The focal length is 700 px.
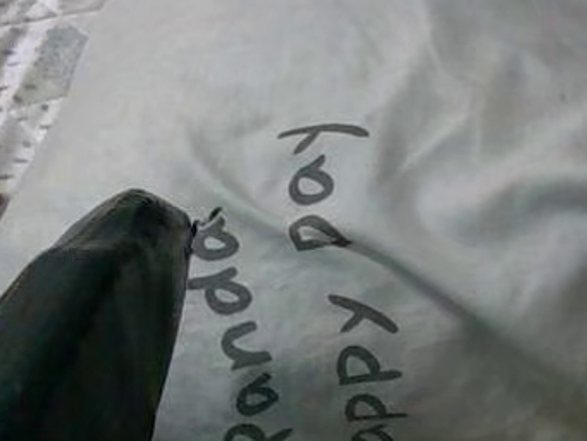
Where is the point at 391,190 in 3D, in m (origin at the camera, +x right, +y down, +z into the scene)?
(0.035, -0.011, 0.242)

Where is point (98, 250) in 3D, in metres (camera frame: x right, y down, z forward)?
(-0.021, 0.003, 0.080)

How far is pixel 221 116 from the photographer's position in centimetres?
27.1

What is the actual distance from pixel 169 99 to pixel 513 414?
0.18 m

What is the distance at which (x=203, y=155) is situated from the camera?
0.861 ft

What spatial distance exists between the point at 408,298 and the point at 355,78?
91 millimetres

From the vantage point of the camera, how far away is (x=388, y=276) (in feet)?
0.78

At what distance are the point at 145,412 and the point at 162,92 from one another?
0.723 ft

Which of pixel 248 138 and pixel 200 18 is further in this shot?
pixel 200 18

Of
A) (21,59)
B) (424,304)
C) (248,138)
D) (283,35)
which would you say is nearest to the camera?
(424,304)

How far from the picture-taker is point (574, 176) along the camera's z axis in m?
0.23

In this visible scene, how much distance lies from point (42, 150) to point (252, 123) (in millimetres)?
107

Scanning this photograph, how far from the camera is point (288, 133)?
26.0 cm

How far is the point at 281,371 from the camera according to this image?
24.1cm

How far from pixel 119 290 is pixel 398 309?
6.72 inches

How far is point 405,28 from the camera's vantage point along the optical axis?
28.8cm

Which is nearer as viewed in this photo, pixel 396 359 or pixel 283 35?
pixel 396 359

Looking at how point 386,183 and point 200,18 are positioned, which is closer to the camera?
point 386,183

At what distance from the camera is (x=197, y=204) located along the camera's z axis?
254mm

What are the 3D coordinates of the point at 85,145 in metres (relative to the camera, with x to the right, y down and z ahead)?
(-0.083, -0.031, 0.293)

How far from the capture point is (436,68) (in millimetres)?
269

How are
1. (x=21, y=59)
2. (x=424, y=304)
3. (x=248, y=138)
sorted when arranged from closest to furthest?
(x=424, y=304) < (x=248, y=138) < (x=21, y=59)

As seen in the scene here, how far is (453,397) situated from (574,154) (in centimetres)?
9.6
